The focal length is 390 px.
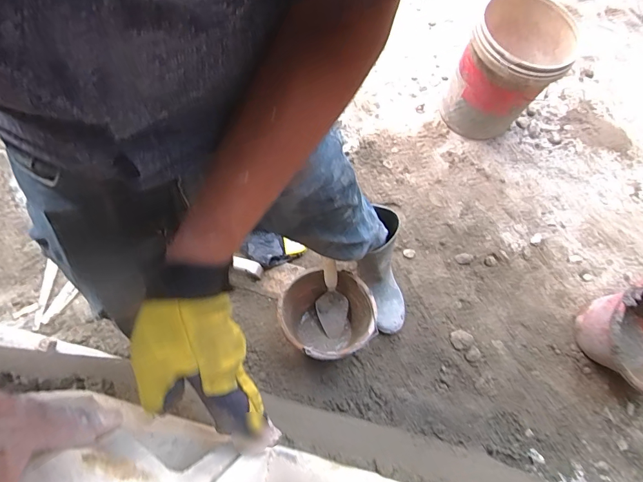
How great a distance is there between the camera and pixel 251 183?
289mm

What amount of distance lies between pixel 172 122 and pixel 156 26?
0.097 m

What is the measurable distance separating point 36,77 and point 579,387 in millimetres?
1339

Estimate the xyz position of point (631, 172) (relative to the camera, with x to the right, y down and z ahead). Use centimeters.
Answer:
(111.9, -24.8, 136.7)

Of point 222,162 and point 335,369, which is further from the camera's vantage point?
point 335,369

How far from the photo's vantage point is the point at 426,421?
1013 millimetres

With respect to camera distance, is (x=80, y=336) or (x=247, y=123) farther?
(x=80, y=336)

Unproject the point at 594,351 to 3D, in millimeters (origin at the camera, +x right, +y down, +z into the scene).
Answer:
(754, 305, 1048)

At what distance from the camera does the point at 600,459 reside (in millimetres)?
1002

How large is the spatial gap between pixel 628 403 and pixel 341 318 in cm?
83.4

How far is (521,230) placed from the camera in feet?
4.215

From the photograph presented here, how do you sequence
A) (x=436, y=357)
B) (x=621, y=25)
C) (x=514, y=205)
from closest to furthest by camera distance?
(x=436, y=357) < (x=514, y=205) < (x=621, y=25)

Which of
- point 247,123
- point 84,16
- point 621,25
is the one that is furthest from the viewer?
point 621,25

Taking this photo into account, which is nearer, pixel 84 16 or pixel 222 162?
pixel 84 16

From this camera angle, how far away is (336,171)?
526 mm

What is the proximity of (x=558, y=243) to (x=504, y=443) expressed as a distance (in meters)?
0.664

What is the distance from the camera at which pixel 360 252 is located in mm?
770

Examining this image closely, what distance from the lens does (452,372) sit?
42.60 inches

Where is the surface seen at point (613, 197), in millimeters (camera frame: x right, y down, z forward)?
(1032, -154, 1341)

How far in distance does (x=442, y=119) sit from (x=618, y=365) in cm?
96.2

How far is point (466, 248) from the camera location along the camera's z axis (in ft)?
4.124

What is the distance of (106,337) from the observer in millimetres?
1098

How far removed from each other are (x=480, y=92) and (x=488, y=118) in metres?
0.088
